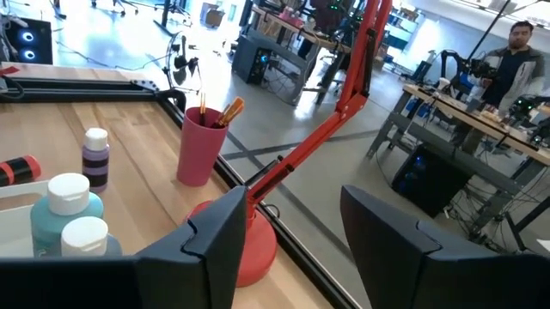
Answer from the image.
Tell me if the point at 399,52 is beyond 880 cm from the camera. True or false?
false
